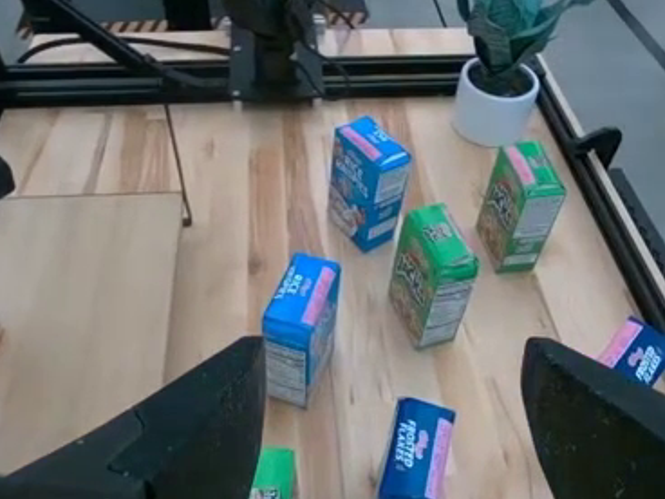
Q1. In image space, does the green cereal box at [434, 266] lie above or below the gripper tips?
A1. Above.

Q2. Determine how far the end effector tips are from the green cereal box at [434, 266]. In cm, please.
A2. 38.2 cm.

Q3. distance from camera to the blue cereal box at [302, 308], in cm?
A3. 44.7 cm.

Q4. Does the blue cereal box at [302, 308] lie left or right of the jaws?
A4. Left.

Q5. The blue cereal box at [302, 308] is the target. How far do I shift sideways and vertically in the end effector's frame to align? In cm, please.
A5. 4.2 cm left, then 13.2 cm down.

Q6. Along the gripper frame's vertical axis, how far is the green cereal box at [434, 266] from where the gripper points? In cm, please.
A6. 11.6 cm down.

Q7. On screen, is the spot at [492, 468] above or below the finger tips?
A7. Below.

